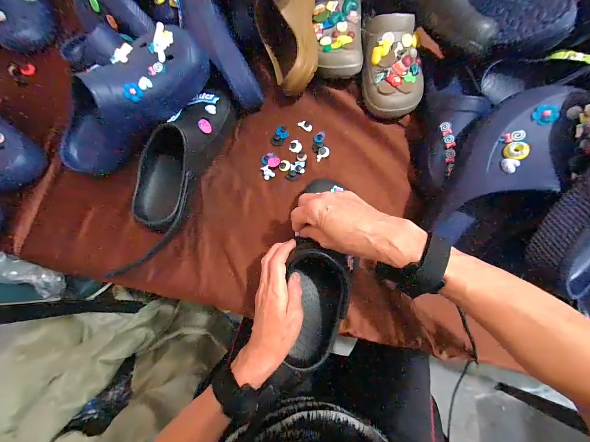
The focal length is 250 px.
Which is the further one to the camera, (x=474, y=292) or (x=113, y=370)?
(x=113, y=370)

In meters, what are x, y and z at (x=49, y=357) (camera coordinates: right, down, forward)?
(-0.722, 0.401, 0.747)

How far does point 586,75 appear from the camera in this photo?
31.0cm

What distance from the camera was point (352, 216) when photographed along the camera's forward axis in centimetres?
27.1

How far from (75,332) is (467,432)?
4.219 ft

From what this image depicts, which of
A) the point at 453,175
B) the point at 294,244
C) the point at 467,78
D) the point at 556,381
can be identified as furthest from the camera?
the point at 467,78

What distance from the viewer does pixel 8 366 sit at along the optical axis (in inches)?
28.72

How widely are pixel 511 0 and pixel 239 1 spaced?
1.592 ft

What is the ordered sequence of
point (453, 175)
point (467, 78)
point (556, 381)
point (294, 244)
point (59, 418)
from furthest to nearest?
point (59, 418), point (467, 78), point (453, 175), point (294, 244), point (556, 381)

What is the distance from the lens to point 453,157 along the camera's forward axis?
1.279ft

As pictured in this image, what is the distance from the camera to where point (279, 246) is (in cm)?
34.0

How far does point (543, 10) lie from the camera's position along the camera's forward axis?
0.407m

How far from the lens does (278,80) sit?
51.0 cm

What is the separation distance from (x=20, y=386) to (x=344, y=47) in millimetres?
1213

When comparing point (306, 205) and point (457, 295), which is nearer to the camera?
point (457, 295)

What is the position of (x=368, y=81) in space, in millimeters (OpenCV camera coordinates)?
(139, -264, 478)

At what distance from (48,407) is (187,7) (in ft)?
3.420

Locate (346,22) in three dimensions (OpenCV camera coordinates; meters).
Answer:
(0.099, -0.378, 0.482)

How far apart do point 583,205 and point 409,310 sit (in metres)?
0.230

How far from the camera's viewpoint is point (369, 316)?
1.281ft

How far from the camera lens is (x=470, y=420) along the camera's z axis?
0.827m

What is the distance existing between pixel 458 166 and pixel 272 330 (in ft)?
1.160
